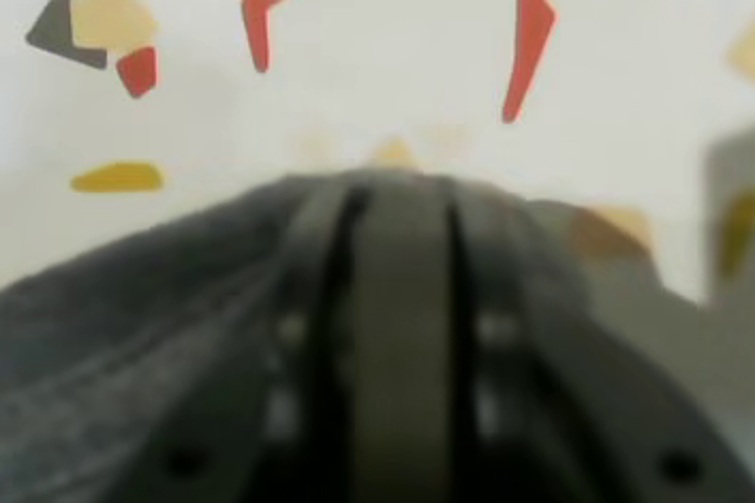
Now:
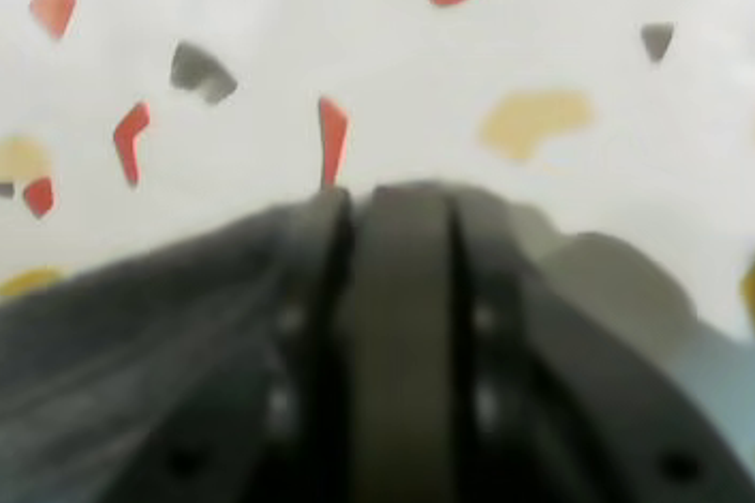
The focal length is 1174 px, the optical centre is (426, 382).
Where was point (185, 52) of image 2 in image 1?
out of view
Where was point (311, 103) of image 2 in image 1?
out of view
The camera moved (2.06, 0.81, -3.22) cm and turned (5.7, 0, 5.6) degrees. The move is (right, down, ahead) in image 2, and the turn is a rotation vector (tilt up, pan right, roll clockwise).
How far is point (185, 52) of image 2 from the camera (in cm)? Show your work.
Same point in image 1: out of view, so can't triangulate
Depth ≈ 16.3 cm
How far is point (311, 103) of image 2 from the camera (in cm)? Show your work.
Same point in image 1: out of view, so can't triangulate
Depth ≈ 15.9 cm
